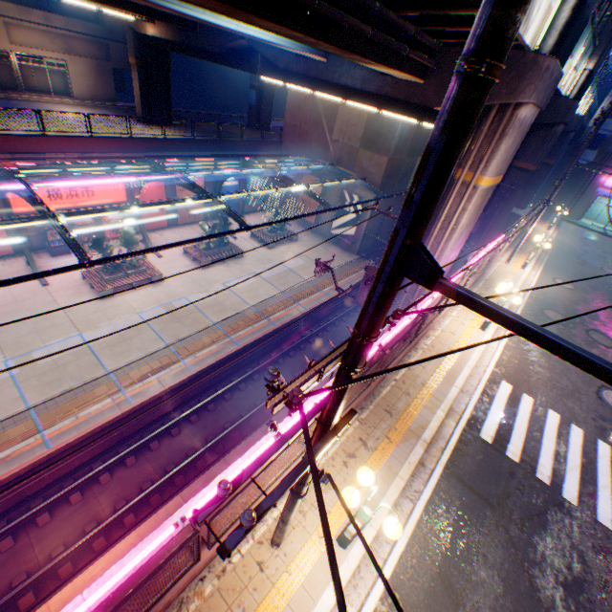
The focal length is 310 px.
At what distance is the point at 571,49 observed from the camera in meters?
12.0

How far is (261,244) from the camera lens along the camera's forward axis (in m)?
28.3

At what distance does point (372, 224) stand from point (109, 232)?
2232 centimetres

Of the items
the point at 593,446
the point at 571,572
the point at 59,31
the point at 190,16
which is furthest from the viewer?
the point at 59,31

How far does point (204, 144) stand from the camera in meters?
25.5

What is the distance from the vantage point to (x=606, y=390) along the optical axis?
39.0 ft

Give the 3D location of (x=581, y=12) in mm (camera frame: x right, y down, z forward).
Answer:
(9375, -9960, 10398)

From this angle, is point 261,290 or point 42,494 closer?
point 42,494

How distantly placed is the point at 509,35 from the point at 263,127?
32714 millimetres

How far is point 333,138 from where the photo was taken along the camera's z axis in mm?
27812

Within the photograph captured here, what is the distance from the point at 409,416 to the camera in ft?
28.7

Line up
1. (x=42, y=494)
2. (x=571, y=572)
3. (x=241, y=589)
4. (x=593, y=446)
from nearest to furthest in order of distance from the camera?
1. (x=241, y=589)
2. (x=571, y=572)
3. (x=593, y=446)
4. (x=42, y=494)

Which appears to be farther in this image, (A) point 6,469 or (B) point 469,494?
(A) point 6,469

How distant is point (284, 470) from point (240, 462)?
1.32 metres

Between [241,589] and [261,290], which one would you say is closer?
[241,589]

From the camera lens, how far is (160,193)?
24.8 metres

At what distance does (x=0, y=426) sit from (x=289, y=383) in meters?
15.7

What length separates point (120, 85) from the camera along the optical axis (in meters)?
41.9

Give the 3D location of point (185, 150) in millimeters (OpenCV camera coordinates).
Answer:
(-9670, -12521, 24656)

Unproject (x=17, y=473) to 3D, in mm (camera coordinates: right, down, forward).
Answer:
(-10386, 6046, 11023)

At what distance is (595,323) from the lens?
1625 centimetres

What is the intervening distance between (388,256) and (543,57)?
557 inches

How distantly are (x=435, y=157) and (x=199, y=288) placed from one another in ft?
69.6
